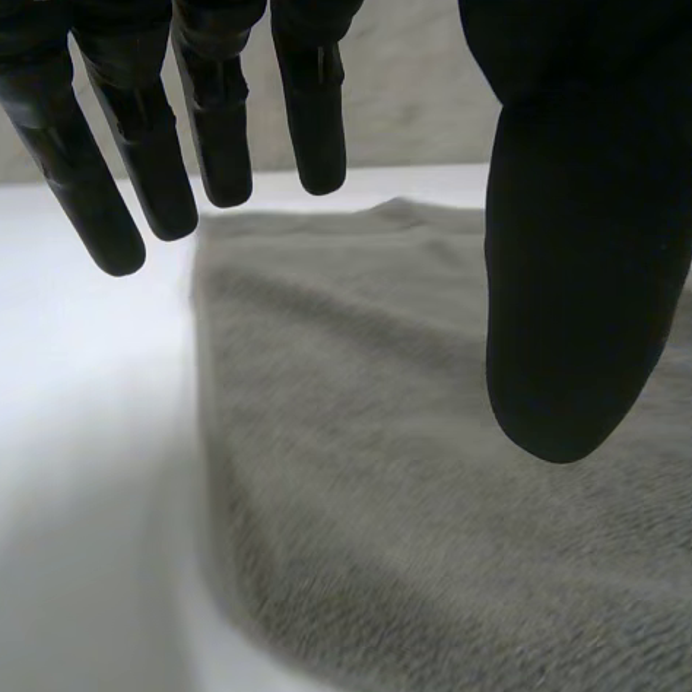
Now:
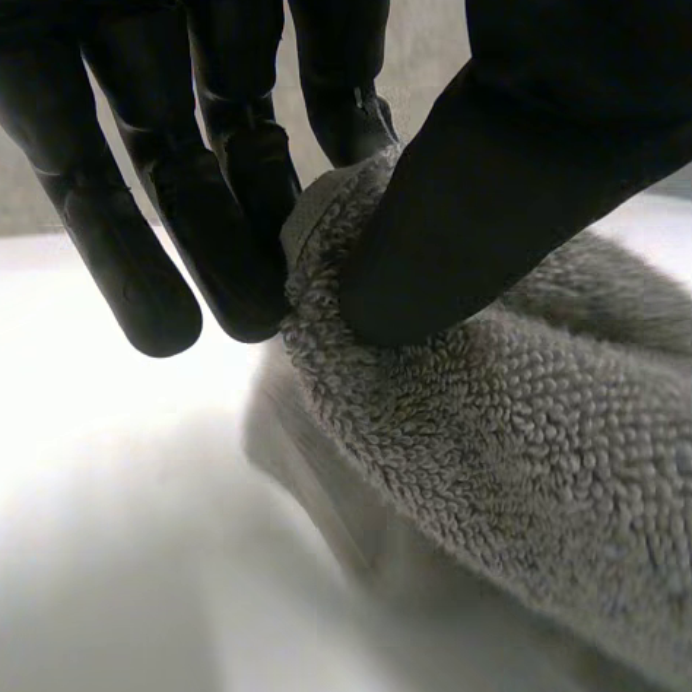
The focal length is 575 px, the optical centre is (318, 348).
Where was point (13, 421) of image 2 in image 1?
[81, 342]
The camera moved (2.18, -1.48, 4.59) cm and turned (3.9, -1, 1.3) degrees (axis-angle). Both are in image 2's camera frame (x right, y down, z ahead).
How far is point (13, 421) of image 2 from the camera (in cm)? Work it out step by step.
In image 1: (81, 342)
Lens distortion: small
Without the rotation = (81, 342) rotated by (-3.9, 1, -1.3) degrees = (93, 386)
Disparity in x = 93 - 13 = 80 px
Pixels from centre = 93 - 318 = -225 px
Depth = (focal length · move right - pixels from centre · move ahead) / disparity = (575 · 2.18 - (-225) · 4.59) / 80 = (1253.5 - (-1032.75)) / 80 = 2286.25 / 80 = 28.6 cm
